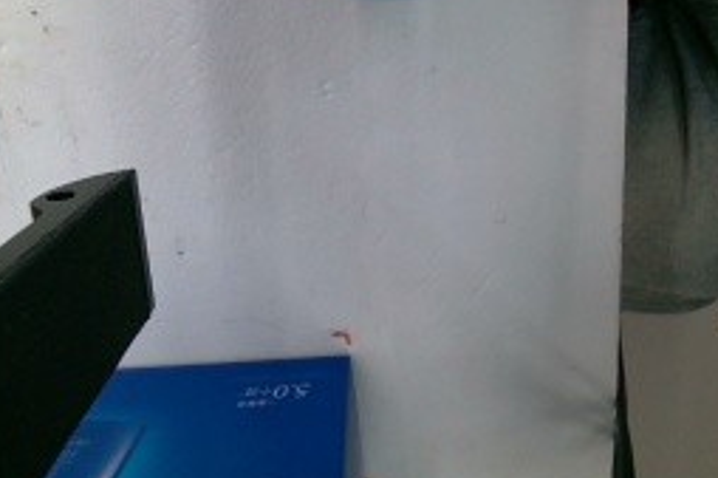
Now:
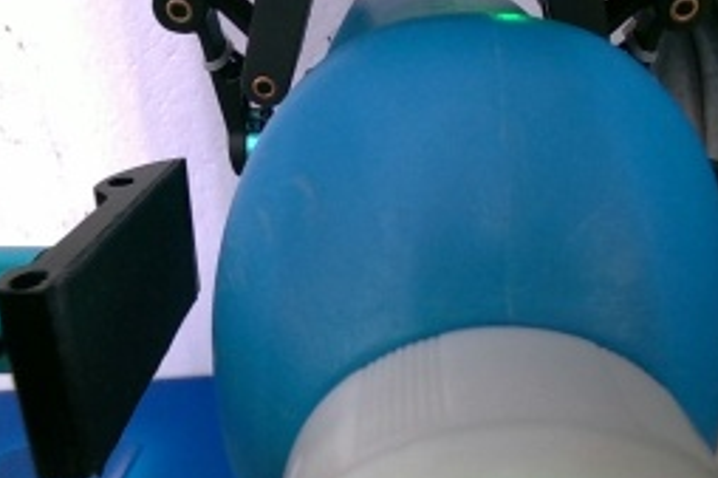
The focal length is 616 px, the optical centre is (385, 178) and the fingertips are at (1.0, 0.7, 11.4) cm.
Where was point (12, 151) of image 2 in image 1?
[28, 132]
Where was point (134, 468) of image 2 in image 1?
[137, 447]
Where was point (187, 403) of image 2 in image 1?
[197, 390]
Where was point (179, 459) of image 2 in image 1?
[185, 440]
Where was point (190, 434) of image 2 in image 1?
[196, 417]
